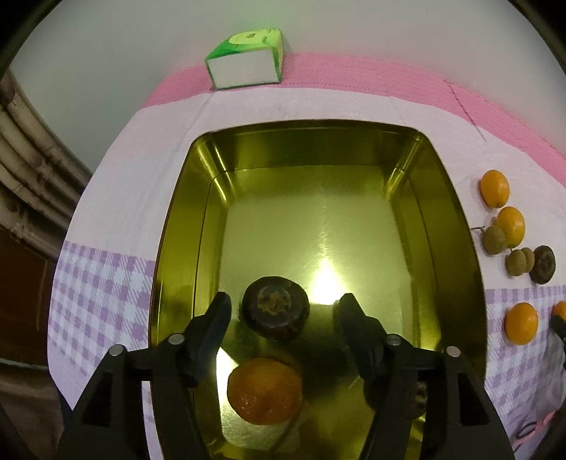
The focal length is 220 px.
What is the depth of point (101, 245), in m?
0.17
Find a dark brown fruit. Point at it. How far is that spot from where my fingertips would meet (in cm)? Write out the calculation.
Where the fingertips would meet: at (283, 296), depth ≈ 13.1 cm
Dark brown fruit: at (276, 309), depth ≈ 11.2 cm
Forward = object depth - fingertip depth = 11.2 - 13.1 = -1.9 cm
Right of the fingertips ≈ -0.4 cm
Down from the fingertips ≈ 0.2 cm
Total distance = sqrt(forward^2 + right^2 + down^2) = sqrt((-1.9)^2 + (-0.4)^2 + 0.2^2) = 2.0 cm
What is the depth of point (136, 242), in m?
0.16
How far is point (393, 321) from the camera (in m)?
0.12
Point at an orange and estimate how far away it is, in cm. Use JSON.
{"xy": [264, 389], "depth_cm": 8.7}
